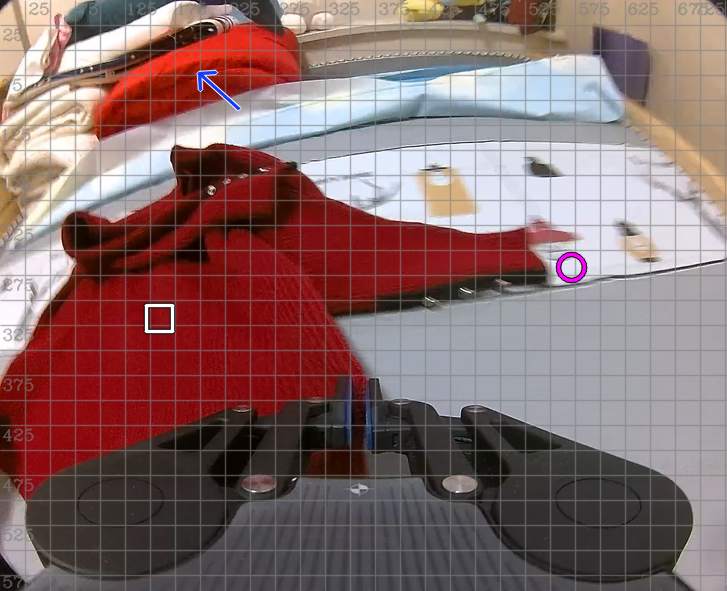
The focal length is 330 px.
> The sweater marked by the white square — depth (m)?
0.272
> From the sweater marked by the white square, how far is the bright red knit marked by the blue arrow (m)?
0.652
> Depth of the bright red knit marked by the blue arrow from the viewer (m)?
0.585
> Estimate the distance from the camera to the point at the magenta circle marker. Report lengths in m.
0.310
